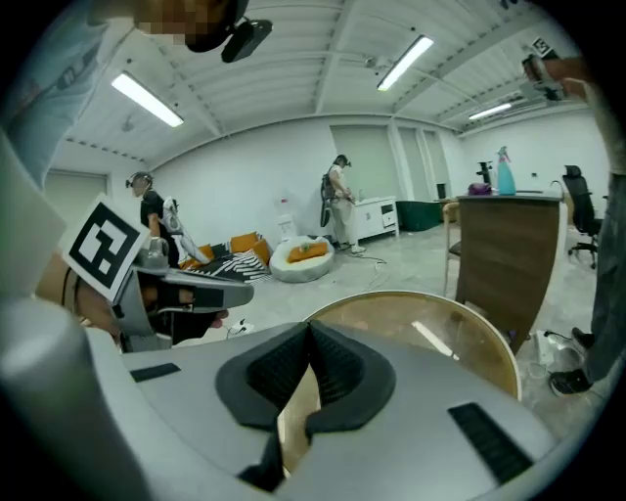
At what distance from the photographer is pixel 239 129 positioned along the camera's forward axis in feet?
6.963

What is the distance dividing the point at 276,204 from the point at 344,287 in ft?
5.867

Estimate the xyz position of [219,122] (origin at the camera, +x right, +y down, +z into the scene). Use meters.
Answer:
(-1.628, -2.251, 1.920)

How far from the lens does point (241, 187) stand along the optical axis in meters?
2.504

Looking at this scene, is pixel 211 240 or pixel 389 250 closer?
pixel 389 250

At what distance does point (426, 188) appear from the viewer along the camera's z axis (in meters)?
3.137

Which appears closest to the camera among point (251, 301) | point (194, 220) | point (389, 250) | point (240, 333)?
point (240, 333)

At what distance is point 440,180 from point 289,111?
418.5 cm

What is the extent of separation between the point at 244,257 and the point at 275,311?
1.229m

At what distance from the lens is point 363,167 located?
284.6 centimetres

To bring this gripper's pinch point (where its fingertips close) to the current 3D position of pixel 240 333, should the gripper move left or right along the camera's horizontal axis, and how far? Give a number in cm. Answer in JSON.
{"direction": "left", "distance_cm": 56.7}

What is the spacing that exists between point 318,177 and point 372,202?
43.70 inches

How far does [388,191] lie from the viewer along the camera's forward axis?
303.6 cm

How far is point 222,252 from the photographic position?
264.7 centimetres

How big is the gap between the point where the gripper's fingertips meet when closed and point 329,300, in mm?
1263

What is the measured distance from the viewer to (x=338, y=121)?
8.159ft

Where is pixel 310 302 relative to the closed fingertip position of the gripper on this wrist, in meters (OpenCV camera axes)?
(0.014, 0.466, 1.217)

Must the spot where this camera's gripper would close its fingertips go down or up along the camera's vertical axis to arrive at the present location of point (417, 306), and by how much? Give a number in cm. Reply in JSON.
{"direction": "down", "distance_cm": 15.9}

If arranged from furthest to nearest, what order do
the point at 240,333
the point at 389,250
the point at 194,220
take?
the point at 194,220 → the point at 389,250 → the point at 240,333

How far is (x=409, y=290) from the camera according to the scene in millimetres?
1107

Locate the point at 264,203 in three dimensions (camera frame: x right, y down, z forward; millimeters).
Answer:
(-847, -832, 2626)

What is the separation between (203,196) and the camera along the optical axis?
2422 millimetres

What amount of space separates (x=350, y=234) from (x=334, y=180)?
897 millimetres

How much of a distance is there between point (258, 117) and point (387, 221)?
309.3 cm

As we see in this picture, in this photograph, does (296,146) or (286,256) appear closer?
(286,256)

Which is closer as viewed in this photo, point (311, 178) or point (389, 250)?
point (389, 250)

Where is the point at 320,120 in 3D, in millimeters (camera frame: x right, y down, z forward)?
(214, -2573, 2438)
